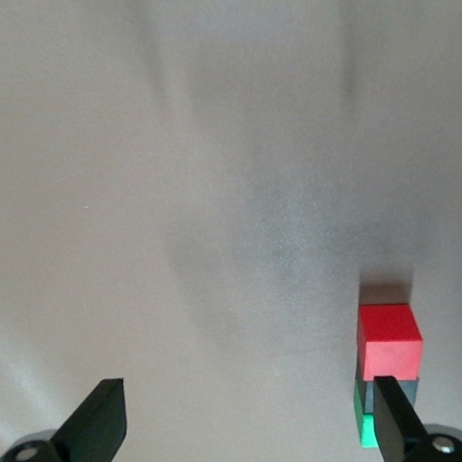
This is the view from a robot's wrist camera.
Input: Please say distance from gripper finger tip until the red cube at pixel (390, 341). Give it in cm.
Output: 12.4 centimetres.
